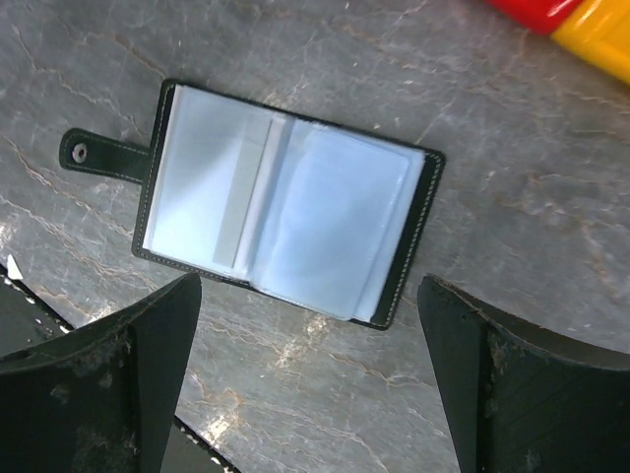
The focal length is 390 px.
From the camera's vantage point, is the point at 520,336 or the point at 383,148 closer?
the point at 520,336

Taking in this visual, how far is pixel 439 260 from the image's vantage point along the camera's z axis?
21.5 cm

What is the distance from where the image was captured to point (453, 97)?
0.200 m

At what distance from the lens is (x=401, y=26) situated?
0.644ft

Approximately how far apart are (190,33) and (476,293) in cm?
21.3

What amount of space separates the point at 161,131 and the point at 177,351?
0.137 meters

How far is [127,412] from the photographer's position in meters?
0.091

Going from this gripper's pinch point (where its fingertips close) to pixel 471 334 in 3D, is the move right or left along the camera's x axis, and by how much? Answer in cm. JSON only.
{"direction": "right", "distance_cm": 4.4}

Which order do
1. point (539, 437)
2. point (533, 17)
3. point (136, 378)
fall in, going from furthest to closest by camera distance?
point (533, 17), point (136, 378), point (539, 437)

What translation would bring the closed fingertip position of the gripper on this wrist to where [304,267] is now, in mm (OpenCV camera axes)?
(-3, -1, 65)

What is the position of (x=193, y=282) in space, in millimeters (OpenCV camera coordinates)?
(-45, 17, 143)

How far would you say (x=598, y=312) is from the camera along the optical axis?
0.211 meters

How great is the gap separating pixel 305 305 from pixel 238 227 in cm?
5.8

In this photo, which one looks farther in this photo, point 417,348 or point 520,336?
point 417,348

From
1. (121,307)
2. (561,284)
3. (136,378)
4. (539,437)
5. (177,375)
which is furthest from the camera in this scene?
(121,307)

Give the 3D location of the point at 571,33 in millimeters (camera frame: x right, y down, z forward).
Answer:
(108, -85, 159)

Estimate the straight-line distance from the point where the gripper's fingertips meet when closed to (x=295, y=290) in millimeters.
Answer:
69

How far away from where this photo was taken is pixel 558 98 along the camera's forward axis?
195 mm

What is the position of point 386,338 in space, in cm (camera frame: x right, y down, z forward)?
(4.3, 5.9, 22.6)

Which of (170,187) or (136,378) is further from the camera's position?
(170,187)

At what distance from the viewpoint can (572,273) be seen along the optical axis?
209 mm

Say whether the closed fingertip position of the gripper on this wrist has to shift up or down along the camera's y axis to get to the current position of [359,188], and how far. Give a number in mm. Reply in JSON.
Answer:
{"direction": "up", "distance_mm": 44}

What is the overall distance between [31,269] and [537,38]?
12.56 inches

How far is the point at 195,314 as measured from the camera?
0.478 ft

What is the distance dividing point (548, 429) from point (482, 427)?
2.9 cm

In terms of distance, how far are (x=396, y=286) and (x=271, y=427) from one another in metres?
0.122

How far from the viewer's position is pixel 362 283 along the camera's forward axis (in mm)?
213
